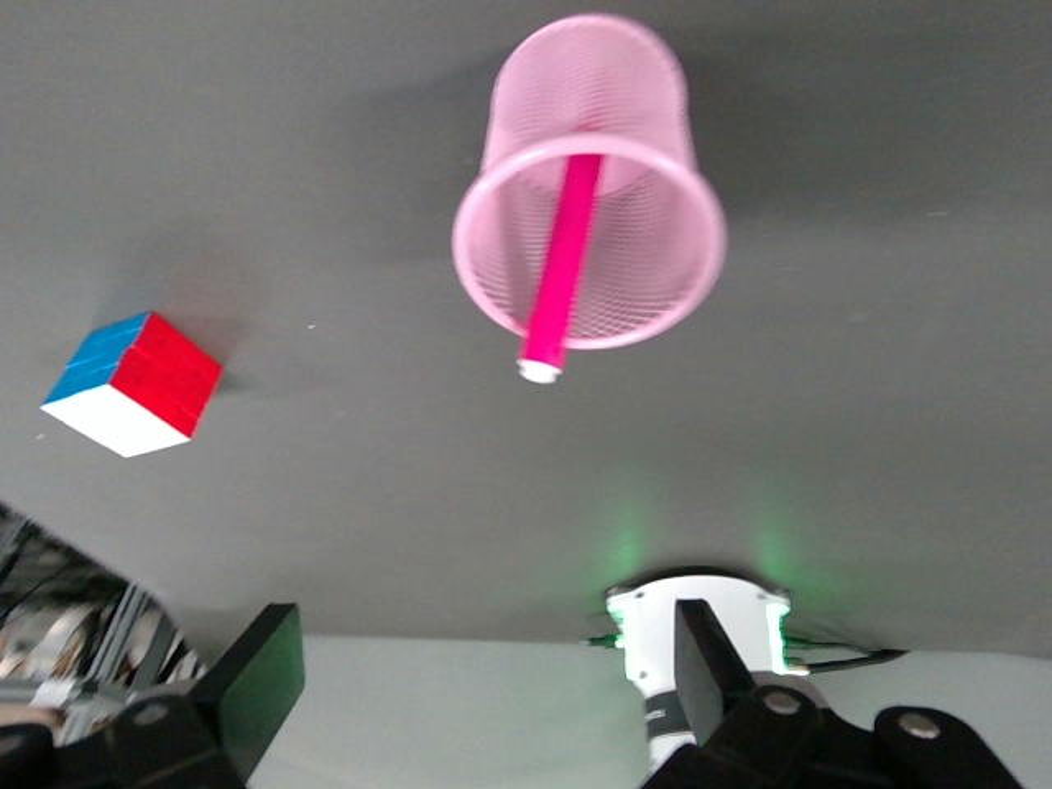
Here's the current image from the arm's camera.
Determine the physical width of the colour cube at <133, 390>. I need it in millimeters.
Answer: Approx. 86 mm
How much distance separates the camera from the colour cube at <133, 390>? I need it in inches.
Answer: Approx. 14.5 in
